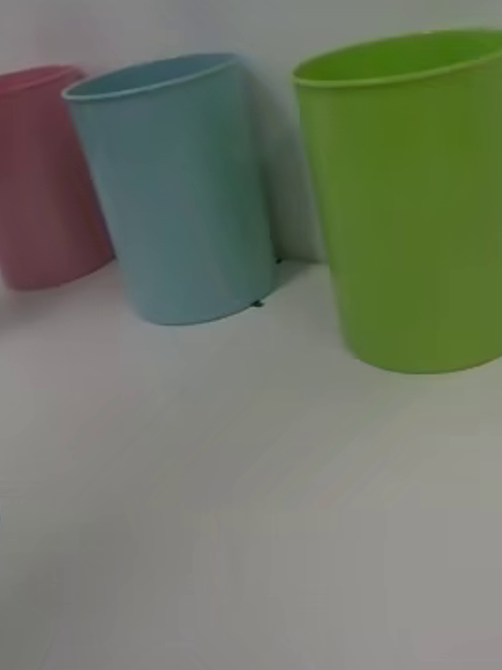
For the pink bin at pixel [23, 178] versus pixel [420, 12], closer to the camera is pixel [420, 12].
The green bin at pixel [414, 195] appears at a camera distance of 456 millimetres.
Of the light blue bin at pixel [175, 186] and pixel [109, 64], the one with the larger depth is pixel [109, 64].
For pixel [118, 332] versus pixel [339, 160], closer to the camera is pixel [339, 160].
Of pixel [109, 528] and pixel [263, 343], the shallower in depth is pixel [109, 528].
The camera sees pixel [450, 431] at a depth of 485 millimetres.
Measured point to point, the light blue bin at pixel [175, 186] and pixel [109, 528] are 275 millimetres apart.
